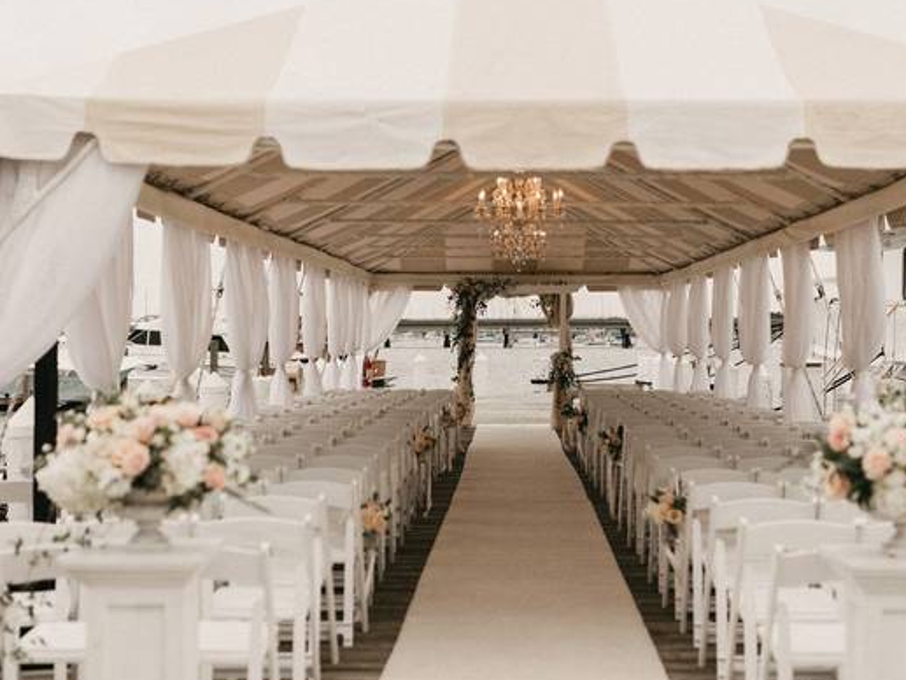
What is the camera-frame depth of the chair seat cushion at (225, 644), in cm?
482.4
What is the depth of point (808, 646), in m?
4.688
